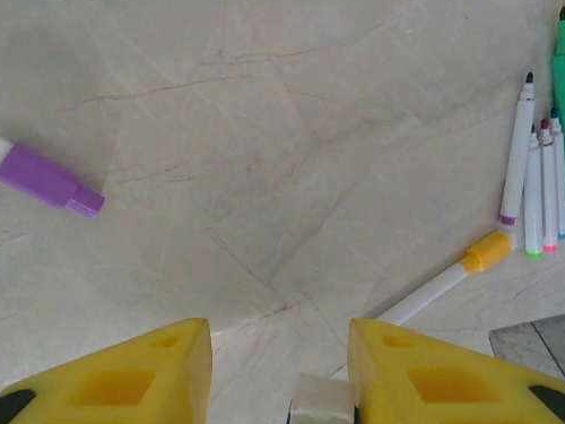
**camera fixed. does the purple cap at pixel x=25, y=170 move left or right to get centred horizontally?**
right

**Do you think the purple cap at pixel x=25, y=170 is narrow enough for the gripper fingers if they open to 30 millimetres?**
Yep

